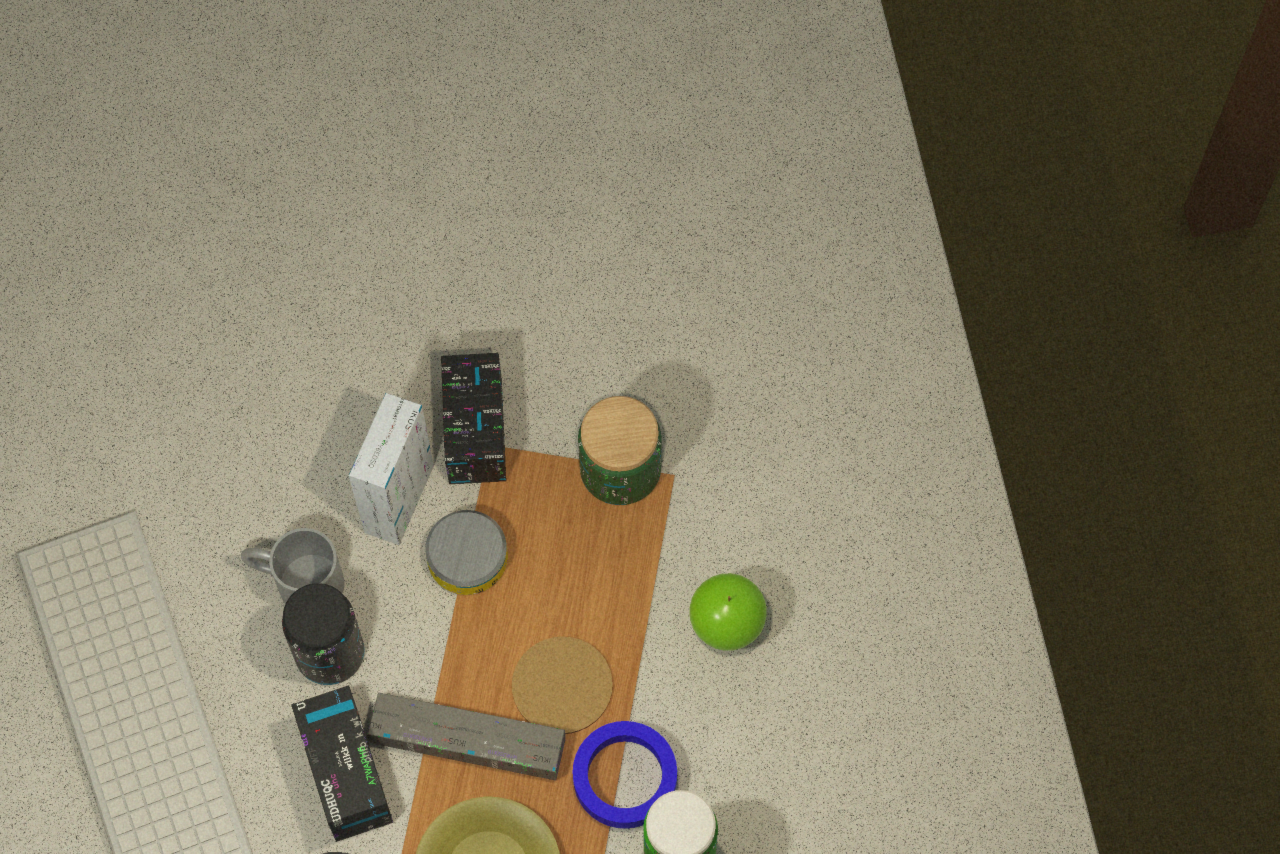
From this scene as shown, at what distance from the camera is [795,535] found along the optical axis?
2835 millimetres

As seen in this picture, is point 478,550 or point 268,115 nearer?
point 478,550

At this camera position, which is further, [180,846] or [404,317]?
[404,317]

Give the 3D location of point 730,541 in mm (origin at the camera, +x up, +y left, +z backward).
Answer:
(-121, -96, -2832)

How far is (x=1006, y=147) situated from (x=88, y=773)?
1.774m

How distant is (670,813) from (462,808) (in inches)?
9.26

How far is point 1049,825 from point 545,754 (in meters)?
0.515

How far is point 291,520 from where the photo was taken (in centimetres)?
284.3

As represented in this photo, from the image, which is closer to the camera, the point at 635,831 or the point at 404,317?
the point at 635,831

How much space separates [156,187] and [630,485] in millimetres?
657

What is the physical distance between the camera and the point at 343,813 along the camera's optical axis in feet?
8.670

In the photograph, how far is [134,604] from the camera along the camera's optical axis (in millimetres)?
2790

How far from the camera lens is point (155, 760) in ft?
8.940

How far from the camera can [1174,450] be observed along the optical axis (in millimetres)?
3714

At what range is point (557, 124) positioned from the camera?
9.927 feet

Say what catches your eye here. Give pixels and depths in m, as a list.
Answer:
- mug (298, 561): 2.821 m
- box (392, 468): 2.685 m

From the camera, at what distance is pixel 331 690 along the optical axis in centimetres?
277.1

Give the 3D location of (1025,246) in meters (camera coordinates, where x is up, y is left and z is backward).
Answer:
(0.258, -0.552, -3.836)
